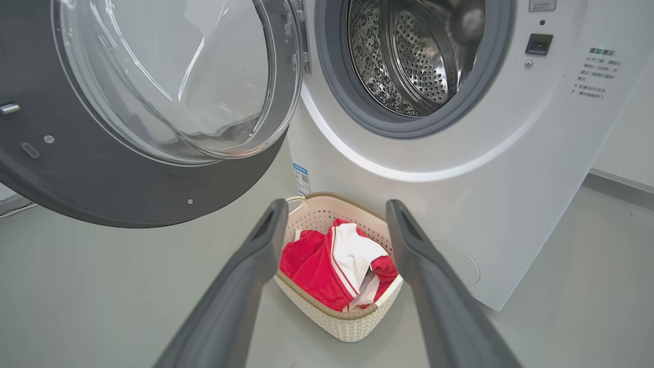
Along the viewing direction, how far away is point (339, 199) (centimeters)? Looks like 56.4 centimeters.
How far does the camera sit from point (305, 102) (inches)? 21.2 inches or so.
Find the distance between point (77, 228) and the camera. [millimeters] 756 millimeters, roughly.
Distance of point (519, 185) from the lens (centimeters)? 33.5 centimeters.
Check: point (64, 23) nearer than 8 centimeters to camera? no
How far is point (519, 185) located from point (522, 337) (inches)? About 11.9 inches.
